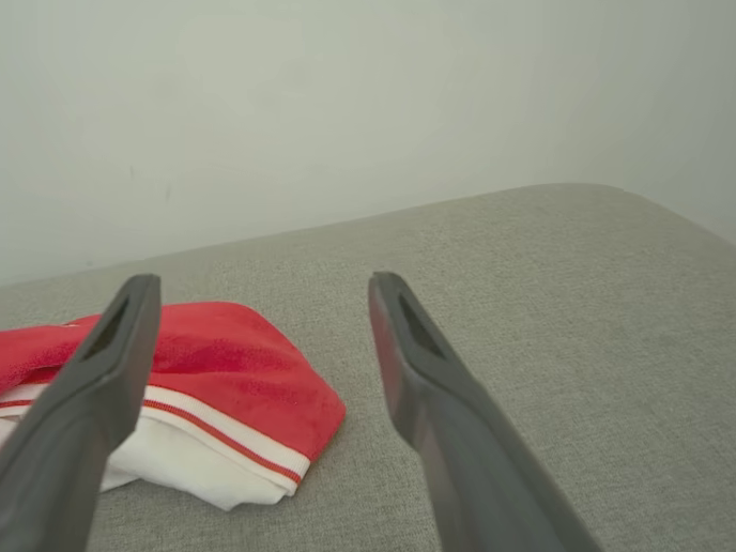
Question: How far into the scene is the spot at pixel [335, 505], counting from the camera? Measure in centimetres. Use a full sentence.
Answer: Looking through the camera, the spot at pixel [335, 505] is about 22.7 cm away.

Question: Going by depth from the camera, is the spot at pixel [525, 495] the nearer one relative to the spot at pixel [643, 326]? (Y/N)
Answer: Y.

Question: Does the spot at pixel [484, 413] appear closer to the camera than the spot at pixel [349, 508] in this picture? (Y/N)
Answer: Y.

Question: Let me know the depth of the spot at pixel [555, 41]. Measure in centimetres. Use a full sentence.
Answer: By my estimate, the spot at pixel [555, 41] is 59.2 cm from the camera.

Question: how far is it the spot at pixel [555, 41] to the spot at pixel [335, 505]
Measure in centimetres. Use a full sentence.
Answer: The real-world distance between the spot at pixel [555, 41] and the spot at pixel [335, 505] is approximately 55.3 cm.

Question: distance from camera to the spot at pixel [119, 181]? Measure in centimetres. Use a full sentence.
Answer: The spot at pixel [119, 181] appears at a camera distance of 55.4 cm.

